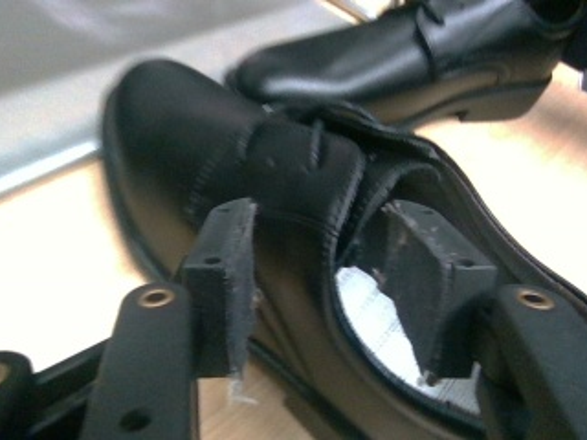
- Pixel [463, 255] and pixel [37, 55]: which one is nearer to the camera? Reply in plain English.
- From the camera's viewpoint, the closer of pixel [463, 255] and pixel [37, 55] is pixel [463, 255].
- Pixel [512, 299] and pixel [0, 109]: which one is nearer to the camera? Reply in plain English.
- From the camera's viewpoint, the closer of pixel [512, 299] and pixel [0, 109] is pixel [512, 299].
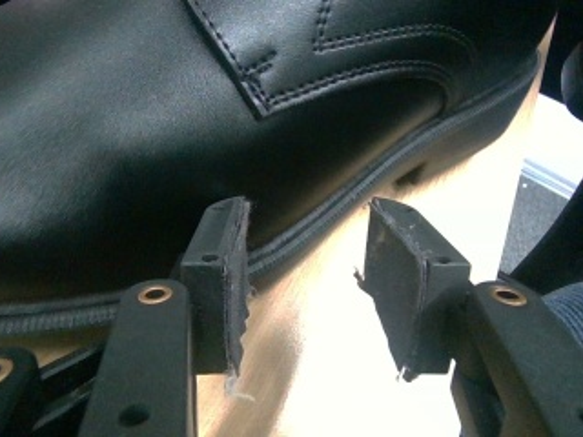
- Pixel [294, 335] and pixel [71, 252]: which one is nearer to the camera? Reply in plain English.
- From the camera's viewpoint, the closer of pixel [294, 335] and pixel [71, 252] is pixel [71, 252].
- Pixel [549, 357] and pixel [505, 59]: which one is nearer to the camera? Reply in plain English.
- From the camera's viewpoint, the closer of pixel [549, 357] and pixel [505, 59] is pixel [549, 357].
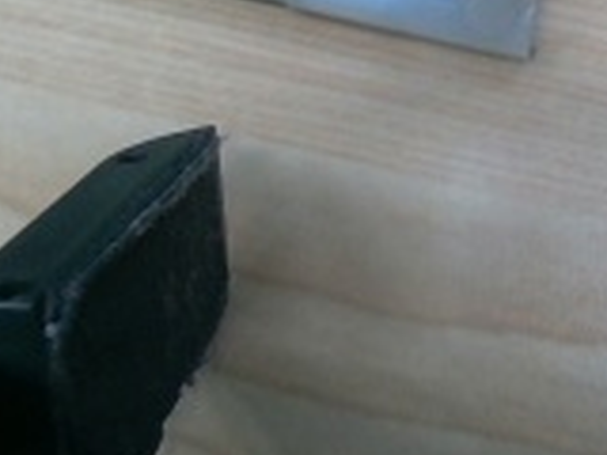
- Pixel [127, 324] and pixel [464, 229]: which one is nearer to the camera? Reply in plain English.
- From the camera's viewpoint, the closer of pixel [127, 324] and pixel [464, 229] is pixel [127, 324].
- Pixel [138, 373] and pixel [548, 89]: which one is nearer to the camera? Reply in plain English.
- From the camera's viewpoint, the closer of pixel [138, 373] and pixel [548, 89] is pixel [138, 373].
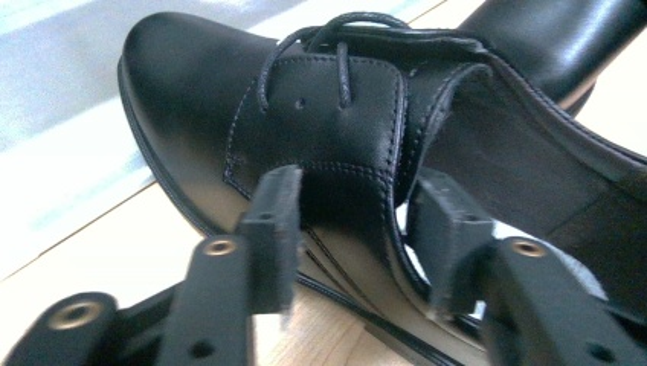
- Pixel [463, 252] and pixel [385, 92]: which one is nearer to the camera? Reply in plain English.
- From the camera's viewpoint, the closer of pixel [463, 252] and pixel [385, 92] is pixel [463, 252].
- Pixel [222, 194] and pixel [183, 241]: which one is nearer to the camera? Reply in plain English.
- From the camera's viewpoint, the closer of pixel [222, 194] and pixel [183, 241] is pixel [222, 194].
